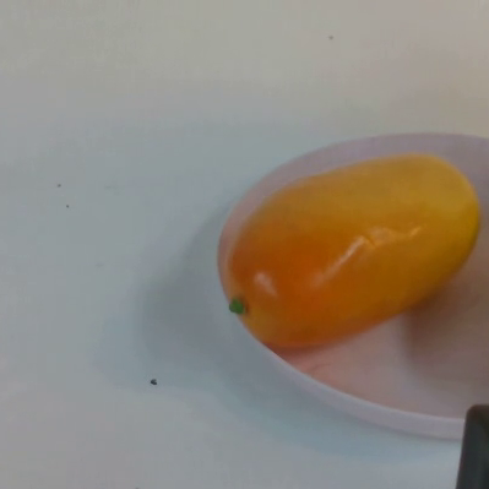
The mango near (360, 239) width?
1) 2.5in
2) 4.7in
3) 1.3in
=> 1) 2.5in
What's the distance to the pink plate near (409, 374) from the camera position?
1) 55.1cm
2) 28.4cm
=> 2) 28.4cm
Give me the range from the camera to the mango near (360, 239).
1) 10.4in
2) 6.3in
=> 1) 10.4in
